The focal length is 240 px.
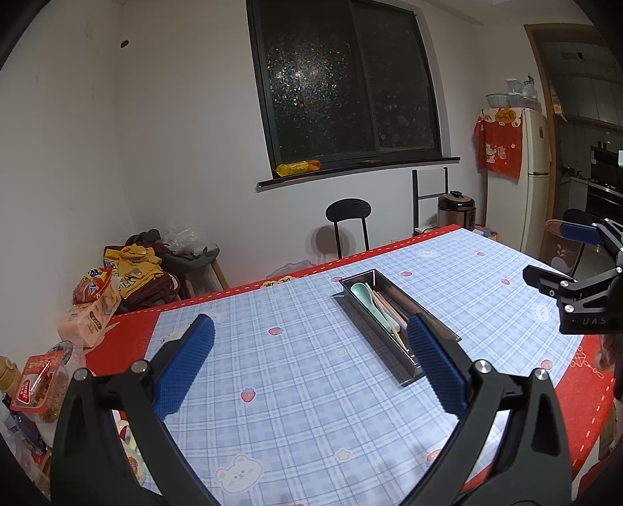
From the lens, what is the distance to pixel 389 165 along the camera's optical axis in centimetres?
146.5

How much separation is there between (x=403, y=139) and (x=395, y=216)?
0.605 metres

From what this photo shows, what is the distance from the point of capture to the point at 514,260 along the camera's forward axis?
1.718ft

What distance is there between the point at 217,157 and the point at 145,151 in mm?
428

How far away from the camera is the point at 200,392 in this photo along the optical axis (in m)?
0.332

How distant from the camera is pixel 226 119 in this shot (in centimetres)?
109.3

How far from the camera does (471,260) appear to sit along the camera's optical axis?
22.86 inches

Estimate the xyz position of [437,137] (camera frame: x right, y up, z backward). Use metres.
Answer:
(1.044, 0.954, -1.634)

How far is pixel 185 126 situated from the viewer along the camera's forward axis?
3.380ft

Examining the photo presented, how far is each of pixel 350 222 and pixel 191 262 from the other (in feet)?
3.124

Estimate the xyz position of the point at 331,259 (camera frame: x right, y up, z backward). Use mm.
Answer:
(126, -39, -1559)

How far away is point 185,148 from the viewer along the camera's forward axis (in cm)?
107.2

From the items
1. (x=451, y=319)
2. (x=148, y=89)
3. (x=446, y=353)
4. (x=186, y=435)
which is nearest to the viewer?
(x=446, y=353)

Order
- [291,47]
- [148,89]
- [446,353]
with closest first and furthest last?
[446,353], [148,89], [291,47]

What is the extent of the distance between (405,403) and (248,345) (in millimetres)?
308

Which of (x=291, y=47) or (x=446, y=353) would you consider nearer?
(x=446, y=353)

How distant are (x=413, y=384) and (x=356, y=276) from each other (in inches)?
11.25

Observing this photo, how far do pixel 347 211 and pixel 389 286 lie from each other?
82.9 centimetres

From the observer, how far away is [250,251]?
1373 millimetres

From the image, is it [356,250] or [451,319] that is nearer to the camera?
[451,319]

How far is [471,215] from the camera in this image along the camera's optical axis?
129.9cm

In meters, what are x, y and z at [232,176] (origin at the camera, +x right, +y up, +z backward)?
(-0.427, 0.412, -1.210)
